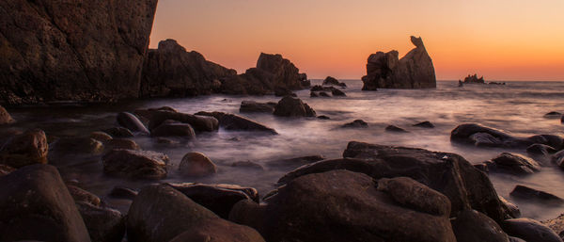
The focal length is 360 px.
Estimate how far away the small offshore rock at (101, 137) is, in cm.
609.0
